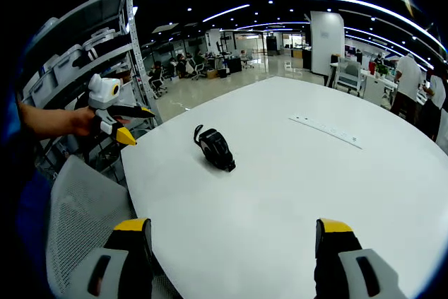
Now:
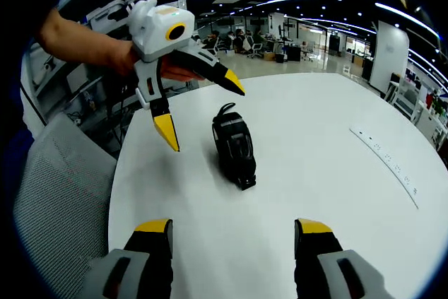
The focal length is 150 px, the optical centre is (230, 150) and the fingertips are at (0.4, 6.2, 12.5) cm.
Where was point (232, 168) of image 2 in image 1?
[220, 161]
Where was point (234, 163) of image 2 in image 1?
[220, 157]
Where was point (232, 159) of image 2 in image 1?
[219, 155]
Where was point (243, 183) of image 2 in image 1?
[229, 168]
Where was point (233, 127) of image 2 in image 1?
[214, 136]
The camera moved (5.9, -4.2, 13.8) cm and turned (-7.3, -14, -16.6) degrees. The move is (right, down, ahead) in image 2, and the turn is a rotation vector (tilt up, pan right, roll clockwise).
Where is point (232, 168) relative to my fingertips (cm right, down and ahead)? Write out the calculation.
Match in image 1: (220, 161)
Lens distortion: small
Without the rotation = (220, 161) rotated by (7.3, 14, 16.6) degrees = (256, 144)
Shift in x = 256 − 232 = 24 px
Pixels from centre = 256 − 230 = 26 px
Depth = (focal length × move right − pixels from centre × move ahead) ÷ shift = (150 × 5.9 − 26 × 13.8) ÷ 24 = (885 − 358.8) ÷ 24 = 526.2 ÷ 24 = 21.9 cm
Right of the camera = (x − centre x) × depth ÷ focal length = (232 − 230) × 21.9 ÷ 150 = 0.3 cm
Down from the camera = (y − centre y) × depth ÷ focal length = (168 − 150) × 21.9 ÷ 150 = 2.6 cm
Offset = (right, down, depth) − fingertips = (0.3, 2.6, 21.9) − (0.4, 6.2, 12.5) = (-0.1, -3.6, 9.4) cm
Between the fingers? no
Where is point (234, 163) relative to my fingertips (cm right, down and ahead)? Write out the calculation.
Match in image 1: (220, 157)
Lens distortion: small
Without the rotation = (220, 157) rotated by (7.3, 14, 16.6) degrees = (258, 140)
Shift in x = 258 − 234 = 24 px
Pixels from centre = 258 − 230 = 28 px
Depth = (focal length × move right − pixels from centre × move ahead) ÷ shift = (150 × 5.9 − 28 × 13.8) ÷ 24 = (885 − 386.4) ÷ 24 = 498.6 ÷ 24 = 20.8 cm
Right of the camera = (x − centre x) × depth ÷ focal length = (234 − 230) × 20.8 ÷ 150 = 0.6 cm
Down from the camera = (y − centre y) × depth ÷ focal length = (163 − 150) × 20.8 ÷ 150 = 1.8 cm
Offset = (right, down, depth) − fingertips = (0.6, 1.8, 20.8) − (0.4, 6.2, 12.5) = (0.2, -4.4, 8.3) cm
Between the fingers? no
